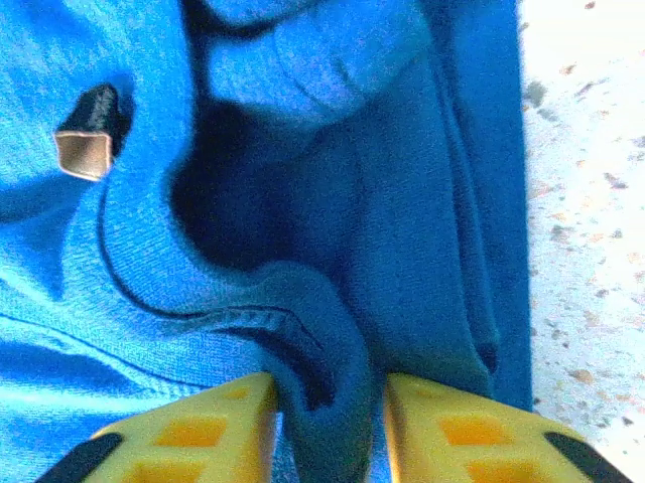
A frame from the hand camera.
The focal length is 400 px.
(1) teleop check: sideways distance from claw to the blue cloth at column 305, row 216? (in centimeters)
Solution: 0.5 cm to the left
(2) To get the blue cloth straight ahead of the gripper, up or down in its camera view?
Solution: up
